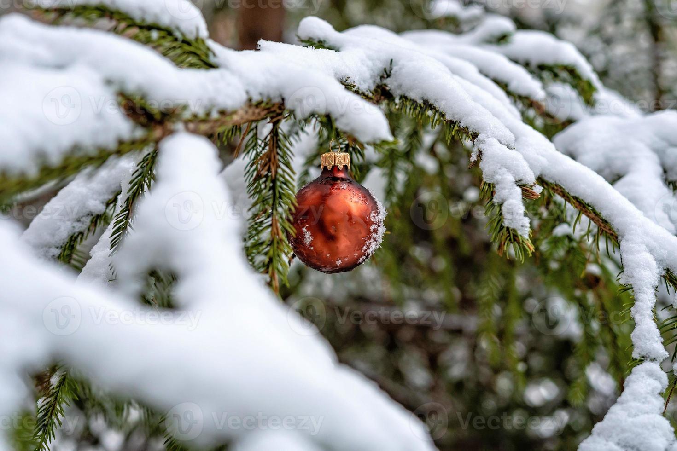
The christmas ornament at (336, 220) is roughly 57 mm across.
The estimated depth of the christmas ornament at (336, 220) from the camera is 346 mm.
